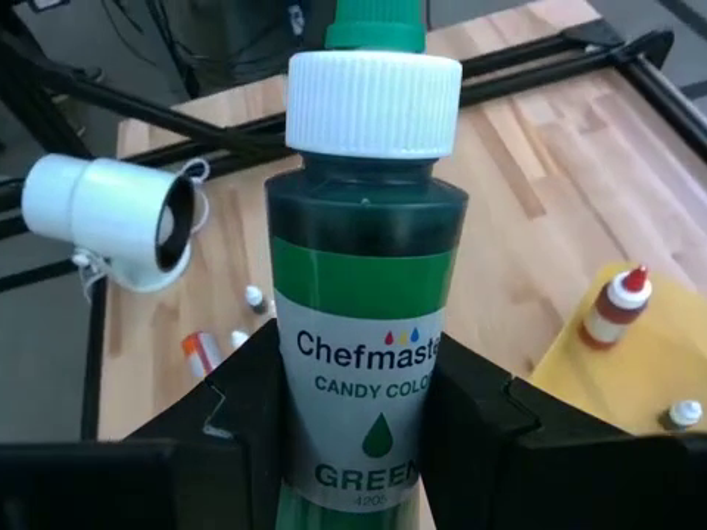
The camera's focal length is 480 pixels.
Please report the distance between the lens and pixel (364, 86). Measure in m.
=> 0.065 metres
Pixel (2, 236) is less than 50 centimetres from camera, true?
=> nope
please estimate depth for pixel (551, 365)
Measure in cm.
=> 47.5 centimetres
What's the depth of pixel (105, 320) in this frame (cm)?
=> 55.9 centimetres
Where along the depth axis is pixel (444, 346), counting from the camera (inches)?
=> 3.6 inches
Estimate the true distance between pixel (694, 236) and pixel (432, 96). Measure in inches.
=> 22.7 inches
